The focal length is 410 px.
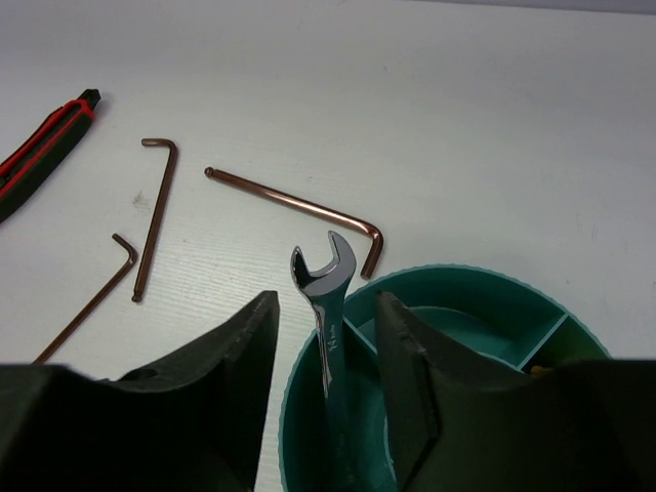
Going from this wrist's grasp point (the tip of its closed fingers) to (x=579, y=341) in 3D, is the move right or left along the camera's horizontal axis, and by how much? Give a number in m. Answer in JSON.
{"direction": "right", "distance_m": 0.112}

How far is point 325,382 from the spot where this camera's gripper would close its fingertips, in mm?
59

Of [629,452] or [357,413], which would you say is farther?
[357,413]

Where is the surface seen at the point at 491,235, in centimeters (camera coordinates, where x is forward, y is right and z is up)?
(29.3, 12.2, 0.7)

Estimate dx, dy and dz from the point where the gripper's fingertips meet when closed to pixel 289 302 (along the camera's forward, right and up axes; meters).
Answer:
(0.138, -0.025, -0.021)

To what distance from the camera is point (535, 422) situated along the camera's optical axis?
35mm

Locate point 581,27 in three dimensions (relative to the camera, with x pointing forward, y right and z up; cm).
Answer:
(36.3, 23.4, 19.7)

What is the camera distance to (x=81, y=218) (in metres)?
0.329

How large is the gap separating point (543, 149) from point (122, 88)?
38.0 cm

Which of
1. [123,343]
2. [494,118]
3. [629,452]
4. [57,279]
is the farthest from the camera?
[494,118]

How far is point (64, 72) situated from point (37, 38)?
2.63 inches

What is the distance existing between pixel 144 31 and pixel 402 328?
443mm

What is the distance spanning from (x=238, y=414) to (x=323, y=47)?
0.372 metres

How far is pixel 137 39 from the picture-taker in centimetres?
40.7

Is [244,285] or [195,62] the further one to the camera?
[195,62]

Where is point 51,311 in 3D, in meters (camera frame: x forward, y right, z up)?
(0.300, -0.205, -0.050)

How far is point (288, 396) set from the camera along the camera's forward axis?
0.575 ft

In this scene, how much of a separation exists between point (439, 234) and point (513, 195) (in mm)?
66

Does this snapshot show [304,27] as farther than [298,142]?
Yes

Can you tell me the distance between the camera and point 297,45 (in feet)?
1.259

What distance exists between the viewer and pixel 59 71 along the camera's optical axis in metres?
0.399

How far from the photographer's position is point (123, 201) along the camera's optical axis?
1.091 ft

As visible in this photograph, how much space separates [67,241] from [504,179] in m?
0.350

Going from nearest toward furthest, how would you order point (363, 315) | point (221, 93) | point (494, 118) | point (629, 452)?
point (629, 452), point (363, 315), point (494, 118), point (221, 93)

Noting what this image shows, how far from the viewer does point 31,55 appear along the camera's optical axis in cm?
41.1

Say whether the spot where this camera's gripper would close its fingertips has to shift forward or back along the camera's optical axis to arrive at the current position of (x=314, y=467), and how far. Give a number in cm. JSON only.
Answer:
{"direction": "forward", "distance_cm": 4.1}

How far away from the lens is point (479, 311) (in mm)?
221
